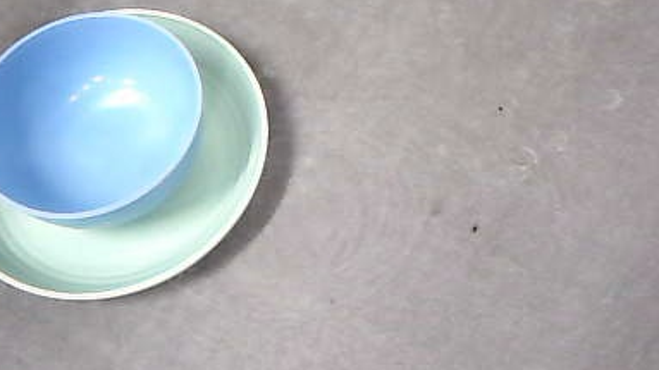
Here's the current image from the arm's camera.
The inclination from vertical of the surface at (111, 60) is 28°.
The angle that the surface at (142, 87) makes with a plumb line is 47°.
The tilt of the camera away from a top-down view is 28°.
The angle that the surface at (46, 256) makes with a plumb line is 81°.
